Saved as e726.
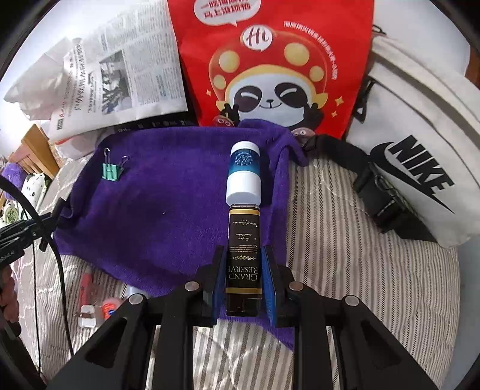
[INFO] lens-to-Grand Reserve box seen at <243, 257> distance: 11.6 centimetres
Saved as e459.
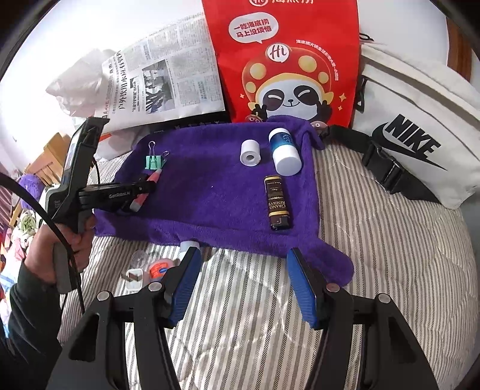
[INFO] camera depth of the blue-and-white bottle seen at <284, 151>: 23.3 centimetres
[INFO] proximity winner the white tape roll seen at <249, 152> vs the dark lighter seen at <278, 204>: the dark lighter
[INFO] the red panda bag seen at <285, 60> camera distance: 21.3 centimetres
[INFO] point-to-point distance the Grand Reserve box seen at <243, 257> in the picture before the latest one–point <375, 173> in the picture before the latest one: 17.8 centimetres
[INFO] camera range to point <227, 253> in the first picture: 11.7 centimetres
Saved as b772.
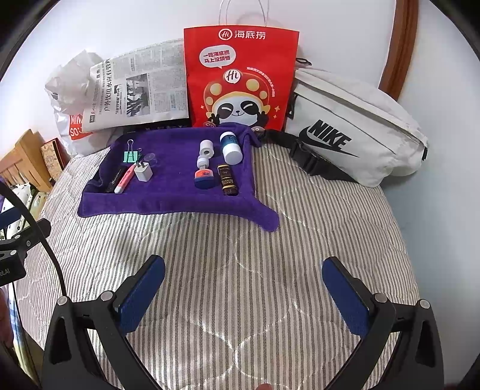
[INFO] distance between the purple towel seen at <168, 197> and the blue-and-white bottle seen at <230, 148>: 15.2 centimetres
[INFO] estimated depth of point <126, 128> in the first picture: 30.3 centimetres
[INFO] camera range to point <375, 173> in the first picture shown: 17.2 centimetres
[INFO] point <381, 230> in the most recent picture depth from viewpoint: 29.0 centimetres
